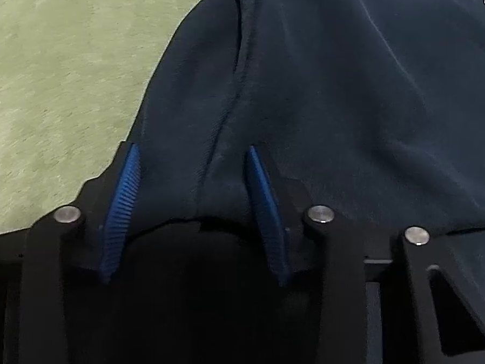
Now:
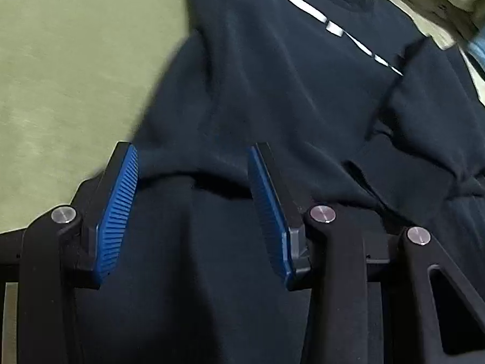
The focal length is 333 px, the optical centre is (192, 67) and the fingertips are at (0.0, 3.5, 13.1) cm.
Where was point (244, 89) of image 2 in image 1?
[289, 55]
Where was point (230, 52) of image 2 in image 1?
[269, 1]
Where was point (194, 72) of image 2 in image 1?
[217, 39]
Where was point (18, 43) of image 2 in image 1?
out of view
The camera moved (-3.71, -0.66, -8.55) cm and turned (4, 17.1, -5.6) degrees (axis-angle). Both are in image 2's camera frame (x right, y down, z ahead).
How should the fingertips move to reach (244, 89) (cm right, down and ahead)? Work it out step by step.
In image 1: (289, 55)
Lens distortion: small
With the camera's turn undone = (289, 55) rotated by (-4, -17.1, 5.6) degrees = (187, 83)
Parallax in x = 187 - 244 = -57 px
Pixels from centre = 187 - 192 = -5 px
Depth = (focal length * move right - pixels from centre * move ahead) / parallax = (333 * (-3.71) - (-5) * (-8.55)) / (-57) = (-1235.43 - 42.75) / (-57) = -1278.18 / (-57) = 22.4 cm
Right of the camera = (x - centre x) * depth / focal length = (244 - 192) * 22.4 / 333 = 3.5 cm
Down from the camera = (y - centre y) * depth / focal length = (89 - 67) * 22.4 / 333 = 1.5 cm
Offset = (right, down, depth) - fingertips = (3.5, 1.5, 22.4) - (0.0, 3.5, 13.1) = (3.5, -2.0, 9.3) cm
Would the fingertips close on that exact spot? no
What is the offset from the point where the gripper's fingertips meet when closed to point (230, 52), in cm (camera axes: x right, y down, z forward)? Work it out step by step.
In image 1: (269, 1)
Lens distortion: small
With the camera's turn undone = (269, 1) rotated by (-4, -17.1, 5.6) degrees = (173, 29)
Parallax in x = 173 - 230 = -57 px
Pixels from centre = 173 - 192 = -19 px
Depth = (focal length * move right - pixels from centre * move ahead) / parallax = (333 * (-3.71) - (-19) * (-8.55)) / (-57) = (-1235.43 - 162.45) / (-57) = -1397.88 / (-57) = 24.5 cm
Right of the camera = (x - centre x) * depth / focal length = (230 - 192) * 24.5 / 333 = 2.8 cm
Down from the camera = (y - centre y) * depth / focal length = (52 - 67) * 24.5 / 333 = -1.1 cm
Offset = (right, down, depth) - fingertips = (2.8, -1.1, 24.5) - (0.0, 3.5, 13.1) = (2.8, -4.6, 11.4) cm
Would the fingertips close on that exact spot? no
